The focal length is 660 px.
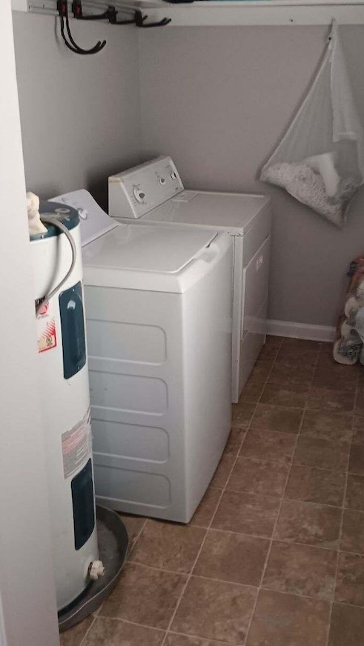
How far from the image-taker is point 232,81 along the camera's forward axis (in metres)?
3.17

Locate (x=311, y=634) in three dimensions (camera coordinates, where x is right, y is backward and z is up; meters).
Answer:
(0.35, -1.80, -0.84)

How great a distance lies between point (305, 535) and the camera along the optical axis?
2.16 meters

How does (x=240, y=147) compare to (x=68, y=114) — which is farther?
(x=240, y=147)

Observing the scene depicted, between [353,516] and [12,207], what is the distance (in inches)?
62.8

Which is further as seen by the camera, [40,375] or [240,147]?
[240,147]

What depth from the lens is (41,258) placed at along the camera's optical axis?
1526 mm

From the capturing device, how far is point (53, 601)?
1597 mm

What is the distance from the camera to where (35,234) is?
59.5 inches

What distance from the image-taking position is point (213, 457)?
2417 mm

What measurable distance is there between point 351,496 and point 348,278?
4.41 feet

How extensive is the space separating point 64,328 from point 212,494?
3.27ft

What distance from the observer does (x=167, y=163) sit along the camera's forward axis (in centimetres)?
322

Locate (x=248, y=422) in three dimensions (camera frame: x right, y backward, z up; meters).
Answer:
(0.28, -2.79, -0.42)

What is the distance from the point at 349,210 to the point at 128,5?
1422 mm

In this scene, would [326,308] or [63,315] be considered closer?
[63,315]

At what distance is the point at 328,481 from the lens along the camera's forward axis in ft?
7.90

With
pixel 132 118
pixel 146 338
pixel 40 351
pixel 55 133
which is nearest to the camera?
pixel 40 351

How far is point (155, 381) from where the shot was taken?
6.73 feet

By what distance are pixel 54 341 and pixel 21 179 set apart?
1.59ft

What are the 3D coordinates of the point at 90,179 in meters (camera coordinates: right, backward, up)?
(-0.39, -2.81, 0.62)

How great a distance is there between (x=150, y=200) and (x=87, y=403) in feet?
4.21

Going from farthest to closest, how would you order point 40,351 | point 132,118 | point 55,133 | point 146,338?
1. point 132,118
2. point 55,133
3. point 146,338
4. point 40,351
